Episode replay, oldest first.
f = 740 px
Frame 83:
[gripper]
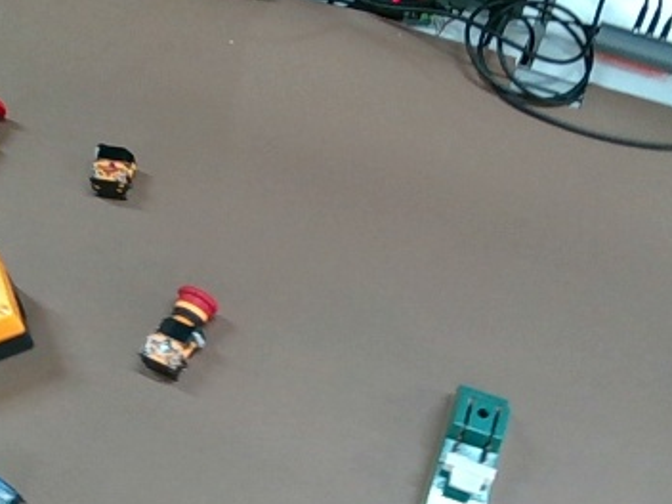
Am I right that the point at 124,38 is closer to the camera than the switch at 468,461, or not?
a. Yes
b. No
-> b. No
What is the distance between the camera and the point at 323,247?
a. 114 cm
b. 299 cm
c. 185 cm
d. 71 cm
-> d. 71 cm
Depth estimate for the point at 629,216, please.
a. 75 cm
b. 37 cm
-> a. 75 cm
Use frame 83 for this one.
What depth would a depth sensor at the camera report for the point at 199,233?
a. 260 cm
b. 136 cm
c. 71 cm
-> c. 71 cm
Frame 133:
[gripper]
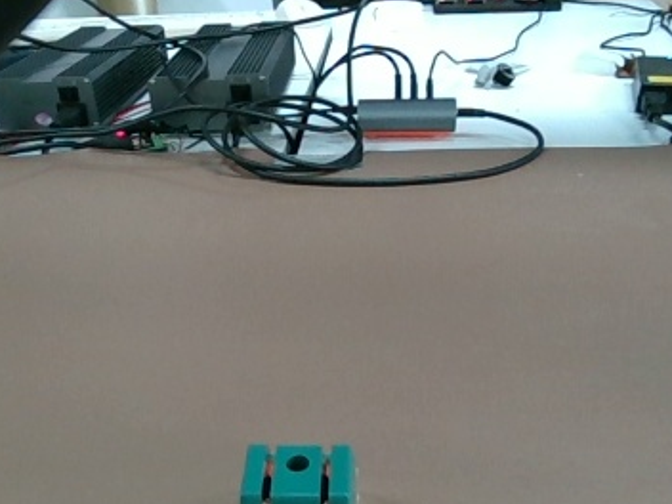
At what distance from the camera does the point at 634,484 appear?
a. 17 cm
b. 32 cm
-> b. 32 cm
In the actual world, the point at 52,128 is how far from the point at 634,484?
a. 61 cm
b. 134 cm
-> a. 61 cm
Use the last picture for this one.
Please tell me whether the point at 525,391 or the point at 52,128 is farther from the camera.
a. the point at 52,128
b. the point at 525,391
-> a. the point at 52,128
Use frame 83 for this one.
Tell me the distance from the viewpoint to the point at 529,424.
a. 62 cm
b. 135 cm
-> a. 62 cm
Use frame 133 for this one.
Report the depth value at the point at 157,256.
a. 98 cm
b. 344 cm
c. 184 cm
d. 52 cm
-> d. 52 cm
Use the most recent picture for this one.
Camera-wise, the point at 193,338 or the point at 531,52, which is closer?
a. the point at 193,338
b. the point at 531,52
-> a. the point at 193,338
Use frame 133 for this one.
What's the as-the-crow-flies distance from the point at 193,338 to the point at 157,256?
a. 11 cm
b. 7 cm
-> a. 11 cm
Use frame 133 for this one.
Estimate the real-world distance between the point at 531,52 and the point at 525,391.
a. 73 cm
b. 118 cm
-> a. 73 cm
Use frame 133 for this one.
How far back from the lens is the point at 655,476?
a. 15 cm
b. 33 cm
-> b. 33 cm
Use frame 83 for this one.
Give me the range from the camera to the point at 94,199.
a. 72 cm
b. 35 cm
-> a. 72 cm
